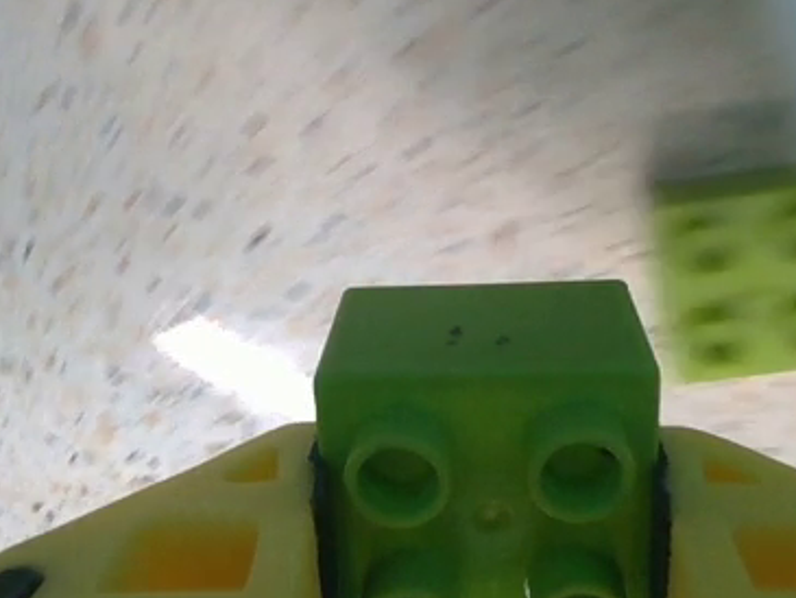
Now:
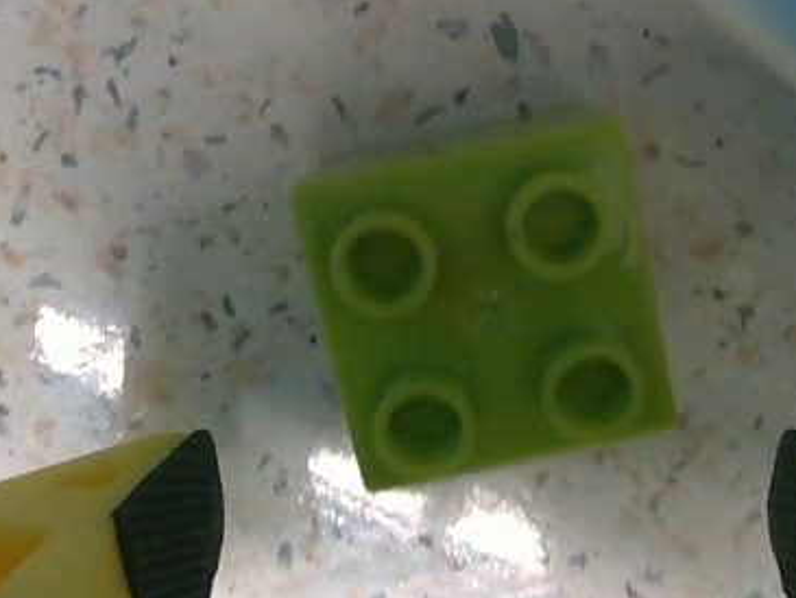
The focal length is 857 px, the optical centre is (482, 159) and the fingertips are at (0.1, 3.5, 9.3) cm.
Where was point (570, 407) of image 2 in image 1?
out of view
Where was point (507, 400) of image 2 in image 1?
[765, 337]
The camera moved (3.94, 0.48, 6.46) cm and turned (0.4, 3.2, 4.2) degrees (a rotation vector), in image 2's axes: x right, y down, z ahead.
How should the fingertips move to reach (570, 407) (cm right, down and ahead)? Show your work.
In image 1: out of view, so can't triangulate
Depth ≈ 8.1 cm
Right of the camera = (x − centre x) × depth / focal length = (570 − 482) × 8.1 / 857 = 0.8 cm
Down from the camera = (y − centre y) × depth / focal length = (407 − 159) × 8.1 / 857 = 2.3 cm
From the fingertips = (right, down, depth) − fingertips = (0.8, 2.3, 8.1) − (0.1, 3.5, 9.3) = (0.7, -1.2, -1.2) cm
If I closed now, would that point be between the fingertips? maybe
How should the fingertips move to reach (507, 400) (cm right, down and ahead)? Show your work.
In image 1: (765, 337)
Lens distortion: small
With the camera's turn undone = (765, 337) rotated by (-0.4, -3.2, -4.2) degrees = (725, 321)
Disparity in x = 725 − 507 = 218 px
Pixels from centre = 725 − 482 = 243 px
Depth = (focal length × move right − pixels from centre × move ahead) / disparity = (857 × 3.94 − 243 × 6.46) / 218 = (3376.58 − 1569.78) / 218 = 1806.8 / 218 = 8.3 cm
Right of the camera = (x − centre x) × depth / focal length = (507 − 482) × 8.3 / 857 = 0.2 cm
Down from the camera = (y − centre y) × depth / focal length = (400 − 159) × 8.3 / 857 = 2.3 cm
From the fingertips = (right, down, depth) − fingertips = (0.2, 2.3, 8.3) − (0.1, 3.5, 9.3) = (0.1, -1.2, -1.0) cm
If I closed now, would that point be between the fingertips? maybe
